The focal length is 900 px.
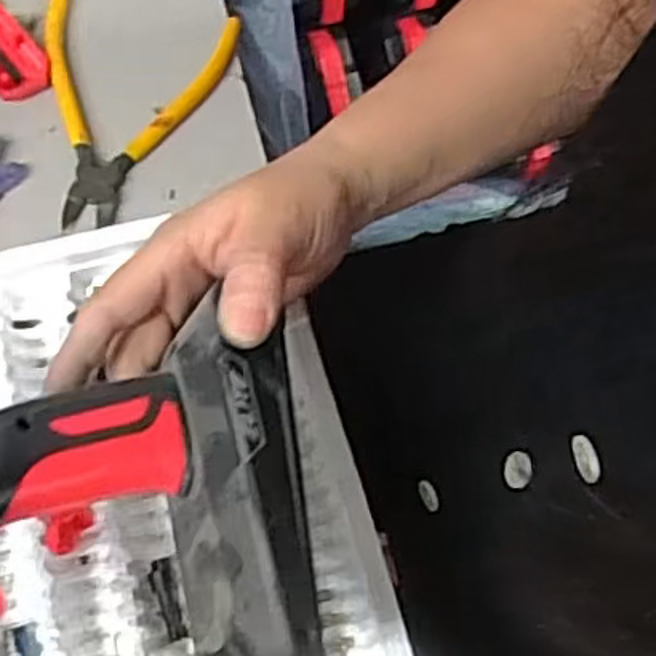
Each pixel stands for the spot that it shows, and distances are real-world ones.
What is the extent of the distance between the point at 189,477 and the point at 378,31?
51.3 cm

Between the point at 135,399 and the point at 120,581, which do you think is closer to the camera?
the point at 135,399

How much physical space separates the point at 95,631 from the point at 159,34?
0.325 metres

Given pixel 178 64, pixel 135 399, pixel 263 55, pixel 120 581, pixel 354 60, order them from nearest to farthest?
pixel 135 399 < pixel 120 581 < pixel 178 64 < pixel 263 55 < pixel 354 60

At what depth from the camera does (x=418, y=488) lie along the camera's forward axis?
51.0 centimetres

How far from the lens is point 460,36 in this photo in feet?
1.348

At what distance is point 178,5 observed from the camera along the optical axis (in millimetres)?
525

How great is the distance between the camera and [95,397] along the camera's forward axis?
0.292 metres

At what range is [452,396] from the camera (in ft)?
1.593

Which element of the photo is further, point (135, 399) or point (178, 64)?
point (178, 64)

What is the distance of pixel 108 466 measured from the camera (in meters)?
0.286

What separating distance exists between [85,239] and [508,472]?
0.760ft

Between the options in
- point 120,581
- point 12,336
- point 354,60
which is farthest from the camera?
point 354,60

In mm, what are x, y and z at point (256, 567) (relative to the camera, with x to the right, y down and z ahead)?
(-22, 72, 271)

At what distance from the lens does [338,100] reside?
70.1 centimetres

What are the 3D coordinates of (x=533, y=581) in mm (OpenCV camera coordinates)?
(93, 118, 437)

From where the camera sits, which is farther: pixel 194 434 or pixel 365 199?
pixel 365 199

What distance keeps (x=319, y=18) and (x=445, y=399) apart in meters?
0.350

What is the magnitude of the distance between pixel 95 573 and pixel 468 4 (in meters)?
0.313

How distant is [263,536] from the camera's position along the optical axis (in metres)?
0.275

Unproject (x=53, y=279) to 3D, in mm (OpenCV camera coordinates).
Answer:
(-132, -23, 418)

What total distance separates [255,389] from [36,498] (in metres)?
0.078

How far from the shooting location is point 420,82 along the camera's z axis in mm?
394
